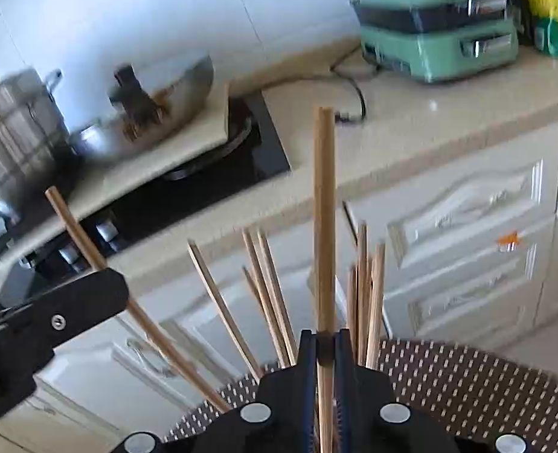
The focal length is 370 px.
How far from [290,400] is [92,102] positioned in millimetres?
1027

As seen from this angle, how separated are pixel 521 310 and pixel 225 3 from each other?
106.0cm

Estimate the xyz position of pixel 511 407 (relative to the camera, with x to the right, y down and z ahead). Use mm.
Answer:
(209, 166, 263)

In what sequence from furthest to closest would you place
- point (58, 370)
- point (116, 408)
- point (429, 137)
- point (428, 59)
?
point (116, 408) > point (58, 370) > point (428, 59) > point (429, 137)

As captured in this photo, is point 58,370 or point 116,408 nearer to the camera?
point 58,370

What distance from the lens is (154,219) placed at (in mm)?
596

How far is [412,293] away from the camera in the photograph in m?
0.639

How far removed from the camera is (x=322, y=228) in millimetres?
118

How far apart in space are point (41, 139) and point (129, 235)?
0.300m

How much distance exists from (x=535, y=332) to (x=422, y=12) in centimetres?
94.0

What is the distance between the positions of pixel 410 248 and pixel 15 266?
0.920 metres

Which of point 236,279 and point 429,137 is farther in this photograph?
point 236,279

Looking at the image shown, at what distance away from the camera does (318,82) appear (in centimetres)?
78.6

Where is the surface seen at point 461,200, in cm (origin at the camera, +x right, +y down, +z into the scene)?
(28.1, -4.4, 52.7)

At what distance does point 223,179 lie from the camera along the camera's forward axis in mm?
594

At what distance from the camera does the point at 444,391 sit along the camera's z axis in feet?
1.005

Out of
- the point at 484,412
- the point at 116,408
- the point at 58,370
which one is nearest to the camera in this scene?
the point at 484,412

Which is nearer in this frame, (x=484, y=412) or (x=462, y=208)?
(x=484, y=412)

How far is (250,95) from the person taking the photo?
0.876 metres

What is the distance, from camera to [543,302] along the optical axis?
0.769 meters

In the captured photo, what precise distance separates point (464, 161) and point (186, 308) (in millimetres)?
481

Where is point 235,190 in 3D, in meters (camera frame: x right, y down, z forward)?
(-0.064, -0.053, 0.549)

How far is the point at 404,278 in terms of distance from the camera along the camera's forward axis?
613 mm
